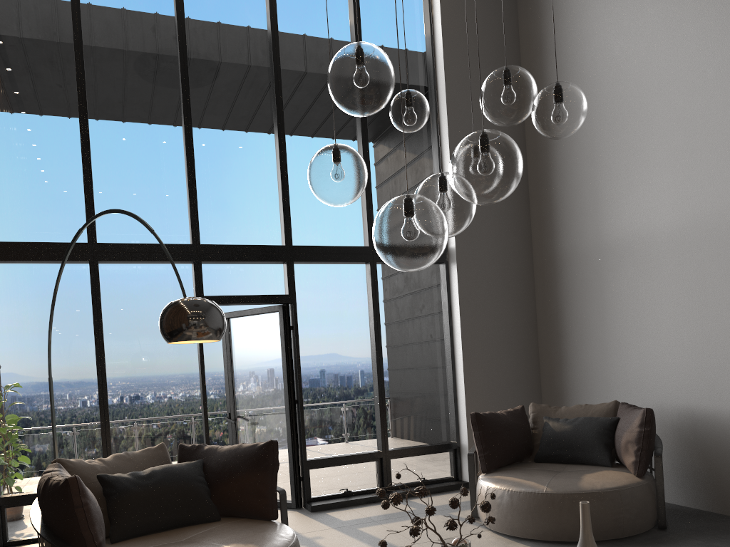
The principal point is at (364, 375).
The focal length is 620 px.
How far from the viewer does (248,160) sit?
19.3ft

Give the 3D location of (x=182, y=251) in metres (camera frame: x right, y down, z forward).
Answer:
(-1.62, -1.10, 5.55)

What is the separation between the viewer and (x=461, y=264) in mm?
6423

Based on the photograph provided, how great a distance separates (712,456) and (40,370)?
18.0ft

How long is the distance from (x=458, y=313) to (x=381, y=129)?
205 cm

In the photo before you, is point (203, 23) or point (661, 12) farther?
point (203, 23)

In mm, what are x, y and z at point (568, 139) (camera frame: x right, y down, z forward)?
(2000, -2312, 6132)

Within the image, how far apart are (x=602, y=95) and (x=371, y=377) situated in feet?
11.1

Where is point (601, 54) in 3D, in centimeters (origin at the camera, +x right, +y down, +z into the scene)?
(215, -291, 567)

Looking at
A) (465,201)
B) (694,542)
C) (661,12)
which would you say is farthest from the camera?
(661,12)

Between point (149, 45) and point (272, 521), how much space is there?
14.5 feet

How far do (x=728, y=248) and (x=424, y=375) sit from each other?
2.98 m

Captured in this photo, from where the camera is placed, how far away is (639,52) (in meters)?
5.27

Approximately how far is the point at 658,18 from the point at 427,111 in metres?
3.78

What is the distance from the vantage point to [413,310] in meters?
6.51

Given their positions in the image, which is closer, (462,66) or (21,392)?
(21,392)

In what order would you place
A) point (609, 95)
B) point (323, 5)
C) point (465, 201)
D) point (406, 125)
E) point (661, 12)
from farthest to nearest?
point (323, 5) → point (609, 95) → point (661, 12) → point (406, 125) → point (465, 201)

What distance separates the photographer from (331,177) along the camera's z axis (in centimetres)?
236

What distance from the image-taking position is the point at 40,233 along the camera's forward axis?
5221 mm

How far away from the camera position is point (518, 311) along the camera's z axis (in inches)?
263

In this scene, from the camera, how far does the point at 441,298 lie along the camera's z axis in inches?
261

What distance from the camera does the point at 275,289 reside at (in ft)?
19.6

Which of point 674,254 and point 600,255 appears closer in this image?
point 674,254
